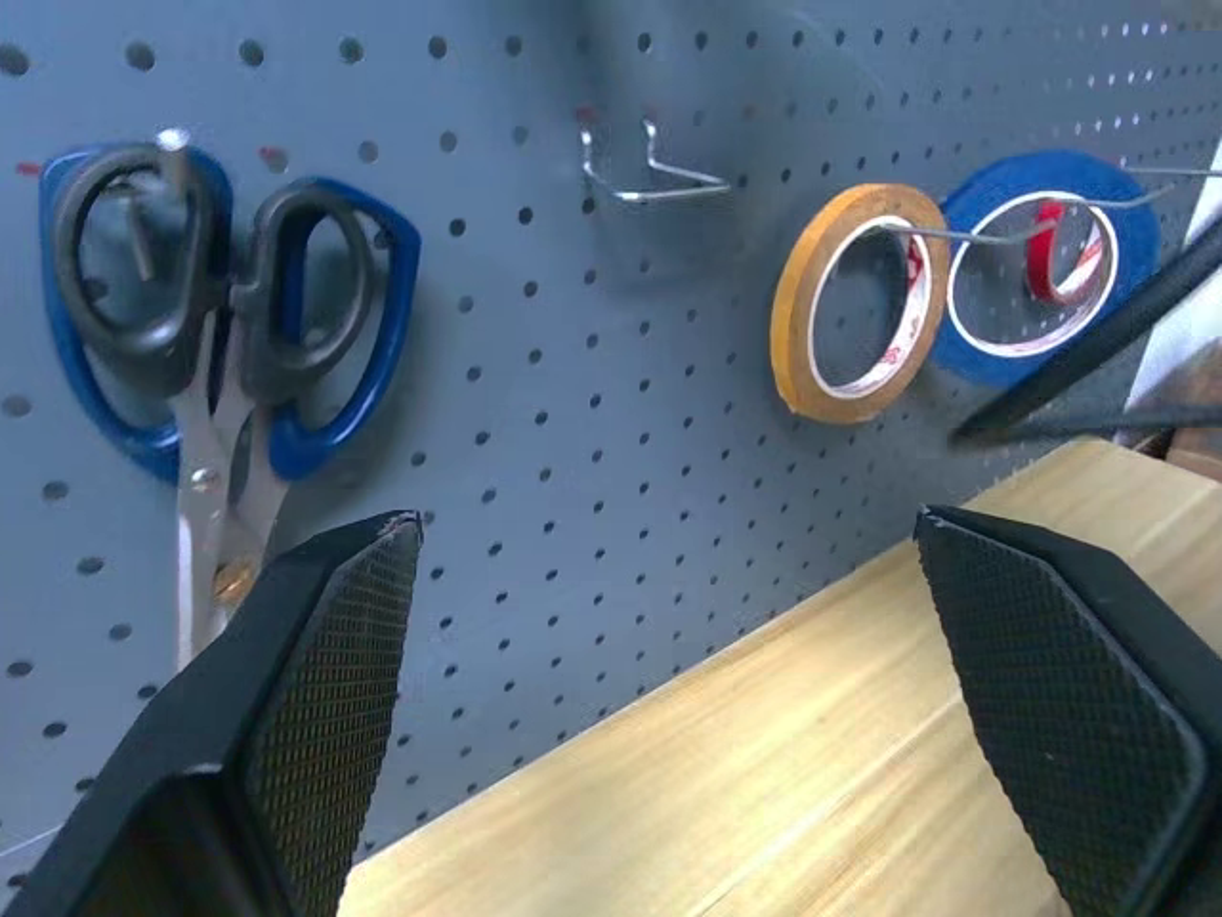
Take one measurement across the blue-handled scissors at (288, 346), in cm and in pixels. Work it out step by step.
True span ≈ 8.5 cm
Edge pixels: (95, 422), (411, 299)
Span in pixels = √((411 - 95)² + (422 - 299)²) = 339 px
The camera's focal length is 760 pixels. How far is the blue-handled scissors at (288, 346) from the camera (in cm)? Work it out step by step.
Distance from the camera = focal length · true span / span in pixels = 760 · 8.5 / 339 = 19.1 cm
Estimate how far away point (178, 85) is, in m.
0.177
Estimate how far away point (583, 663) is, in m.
0.358
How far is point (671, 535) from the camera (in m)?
0.352
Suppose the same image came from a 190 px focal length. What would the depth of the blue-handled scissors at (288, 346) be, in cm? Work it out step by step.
Distance from the camera = focal length · true span / span in pixels = 190 · 8.5 / 339 = 4.8 cm
